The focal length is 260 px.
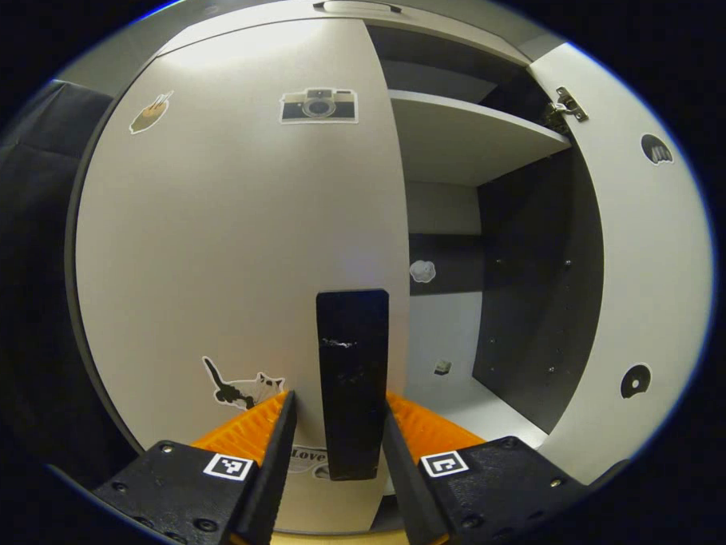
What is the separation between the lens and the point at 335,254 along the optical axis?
0.417 ft

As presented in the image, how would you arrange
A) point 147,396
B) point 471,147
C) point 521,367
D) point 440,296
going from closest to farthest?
point 147,396 < point 471,147 < point 521,367 < point 440,296

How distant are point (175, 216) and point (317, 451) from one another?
0.194m

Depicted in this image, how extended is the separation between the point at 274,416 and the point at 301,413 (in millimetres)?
32

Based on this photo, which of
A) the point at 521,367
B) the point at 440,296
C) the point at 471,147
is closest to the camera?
the point at 471,147

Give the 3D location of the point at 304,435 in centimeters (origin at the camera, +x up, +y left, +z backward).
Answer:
(-12.1, 3.4, -13.1)

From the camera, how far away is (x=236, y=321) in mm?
121

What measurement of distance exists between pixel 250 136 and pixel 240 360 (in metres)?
0.147

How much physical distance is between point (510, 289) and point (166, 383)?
0.448 metres

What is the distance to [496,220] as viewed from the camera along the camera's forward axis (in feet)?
1.253

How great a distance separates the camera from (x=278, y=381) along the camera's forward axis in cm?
12.6

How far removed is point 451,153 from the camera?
10.73 inches

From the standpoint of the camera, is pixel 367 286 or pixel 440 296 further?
pixel 440 296

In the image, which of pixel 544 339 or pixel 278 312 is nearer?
pixel 278 312

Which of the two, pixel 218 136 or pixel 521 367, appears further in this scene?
pixel 521 367

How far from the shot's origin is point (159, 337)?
0.114 m

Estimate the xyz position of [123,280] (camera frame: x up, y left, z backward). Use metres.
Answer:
(-0.004, 0.149, -0.108)

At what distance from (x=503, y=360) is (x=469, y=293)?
156 mm

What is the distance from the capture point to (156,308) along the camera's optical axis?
113 millimetres

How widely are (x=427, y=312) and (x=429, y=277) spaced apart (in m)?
0.070

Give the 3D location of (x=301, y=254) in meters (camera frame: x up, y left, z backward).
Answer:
(0.010, 0.031, -0.125)

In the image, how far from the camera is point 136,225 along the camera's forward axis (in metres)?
0.108

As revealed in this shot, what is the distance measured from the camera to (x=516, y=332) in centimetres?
34.8
